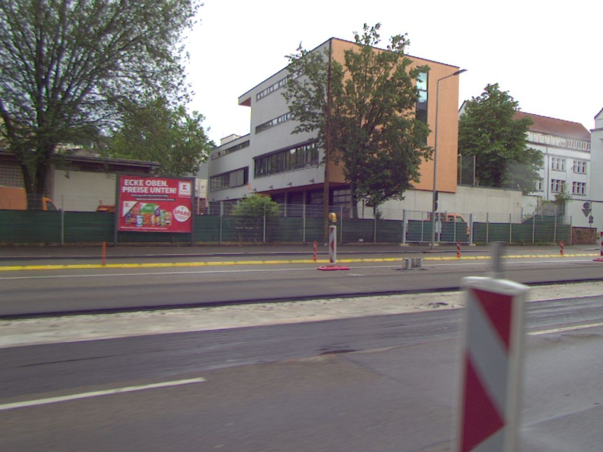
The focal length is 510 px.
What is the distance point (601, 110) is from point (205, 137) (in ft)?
166

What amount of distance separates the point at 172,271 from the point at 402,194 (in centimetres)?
2960

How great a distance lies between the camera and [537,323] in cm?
762

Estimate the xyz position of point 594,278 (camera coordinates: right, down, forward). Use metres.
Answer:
(7.93, 1.37, 13.55)

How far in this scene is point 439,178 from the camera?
4163 cm

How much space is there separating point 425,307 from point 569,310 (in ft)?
8.55

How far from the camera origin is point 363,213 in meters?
31.9

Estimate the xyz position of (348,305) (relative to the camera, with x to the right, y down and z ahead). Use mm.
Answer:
(851, 1367, 9140)

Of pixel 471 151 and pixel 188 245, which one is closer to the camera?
pixel 188 245

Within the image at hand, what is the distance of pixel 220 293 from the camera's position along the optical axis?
9540mm

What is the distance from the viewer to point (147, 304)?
851 centimetres

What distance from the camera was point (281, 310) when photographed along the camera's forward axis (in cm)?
854

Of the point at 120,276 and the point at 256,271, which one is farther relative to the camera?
the point at 256,271

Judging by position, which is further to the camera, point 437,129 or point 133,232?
point 437,129

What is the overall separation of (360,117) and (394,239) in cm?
1028

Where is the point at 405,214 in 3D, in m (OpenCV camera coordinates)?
(8.24, -0.91, 40.29)

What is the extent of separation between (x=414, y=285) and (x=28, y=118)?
1737 cm

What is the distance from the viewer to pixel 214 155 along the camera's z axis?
6880cm

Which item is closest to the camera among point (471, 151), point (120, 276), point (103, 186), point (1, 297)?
point (1, 297)

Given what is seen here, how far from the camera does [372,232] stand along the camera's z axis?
32.3m

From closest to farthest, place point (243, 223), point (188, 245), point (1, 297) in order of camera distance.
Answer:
point (1, 297) → point (188, 245) → point (243, 223)

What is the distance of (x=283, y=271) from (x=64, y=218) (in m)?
15.1

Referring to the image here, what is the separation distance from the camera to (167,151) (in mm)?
69224
